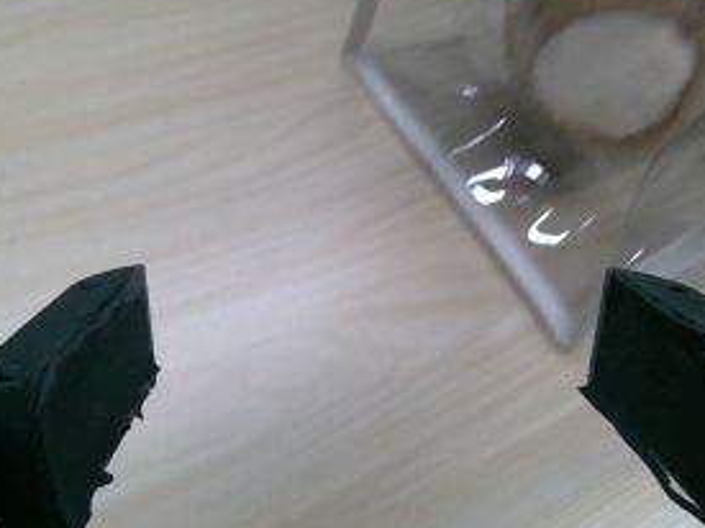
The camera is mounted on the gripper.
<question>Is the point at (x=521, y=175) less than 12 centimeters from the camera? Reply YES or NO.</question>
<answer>NO</answer>
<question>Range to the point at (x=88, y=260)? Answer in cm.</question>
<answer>22.7 centimeters</answer>
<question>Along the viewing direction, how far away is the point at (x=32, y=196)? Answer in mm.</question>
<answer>242 millimeters</answer>
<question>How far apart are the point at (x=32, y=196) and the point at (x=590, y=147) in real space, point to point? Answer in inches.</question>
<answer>10.9 inches</answer>
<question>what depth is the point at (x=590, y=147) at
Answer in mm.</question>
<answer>296 millimeters</answer>
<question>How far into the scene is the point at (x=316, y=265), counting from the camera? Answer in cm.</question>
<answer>23.7 centimeters</answer>
